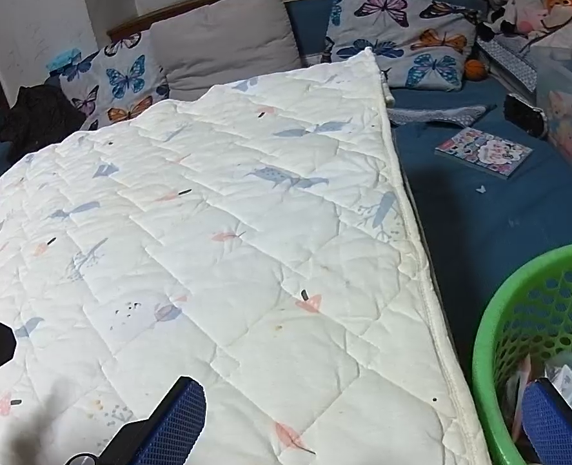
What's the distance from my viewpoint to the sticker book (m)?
0.890
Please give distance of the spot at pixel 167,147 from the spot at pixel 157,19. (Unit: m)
1.841
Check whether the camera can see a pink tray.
no
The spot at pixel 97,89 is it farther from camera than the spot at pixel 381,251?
yes
